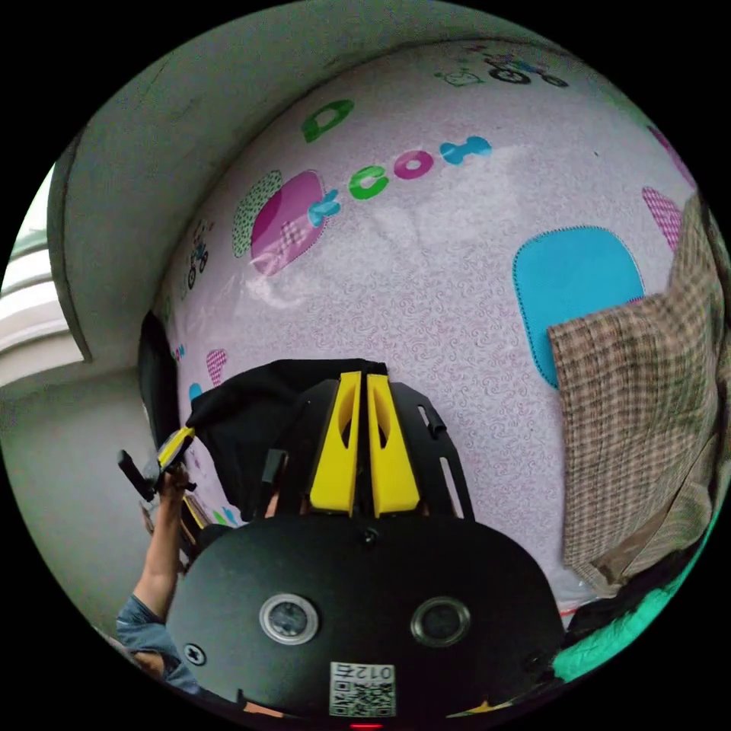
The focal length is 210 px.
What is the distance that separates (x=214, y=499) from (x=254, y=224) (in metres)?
0.686

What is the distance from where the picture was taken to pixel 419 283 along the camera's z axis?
13.9 centimetres

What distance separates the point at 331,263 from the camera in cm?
16.7

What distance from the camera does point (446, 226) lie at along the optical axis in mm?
122

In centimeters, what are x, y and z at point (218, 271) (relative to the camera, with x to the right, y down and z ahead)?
(-22.9, -15.5, 25.9)

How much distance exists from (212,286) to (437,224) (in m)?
0.331

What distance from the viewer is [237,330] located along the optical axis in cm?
24.5

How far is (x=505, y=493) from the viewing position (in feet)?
0.431

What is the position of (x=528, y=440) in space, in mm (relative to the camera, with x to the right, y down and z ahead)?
(115, 49, 120)

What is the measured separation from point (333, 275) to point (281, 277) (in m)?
0.067

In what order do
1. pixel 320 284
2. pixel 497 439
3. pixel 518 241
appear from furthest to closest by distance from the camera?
pixel 320 284, pixel 497 439, pixel 518 241

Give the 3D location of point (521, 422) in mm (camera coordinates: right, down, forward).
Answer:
(107, 35, 122)

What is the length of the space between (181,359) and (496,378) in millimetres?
581

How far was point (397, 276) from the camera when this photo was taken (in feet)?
0.475

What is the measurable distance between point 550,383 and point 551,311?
0.153 feet

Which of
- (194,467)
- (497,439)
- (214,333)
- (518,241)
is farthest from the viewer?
(194,467)

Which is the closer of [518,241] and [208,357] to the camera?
[518,241]

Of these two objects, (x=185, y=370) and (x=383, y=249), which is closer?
(x=383, y=249)

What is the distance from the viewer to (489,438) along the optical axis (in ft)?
0.438

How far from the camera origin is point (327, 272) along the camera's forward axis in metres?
0.171

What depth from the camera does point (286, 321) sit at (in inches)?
7.91

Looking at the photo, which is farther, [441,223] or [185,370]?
[185,370]

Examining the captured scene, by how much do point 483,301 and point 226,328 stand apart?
30.8 cm
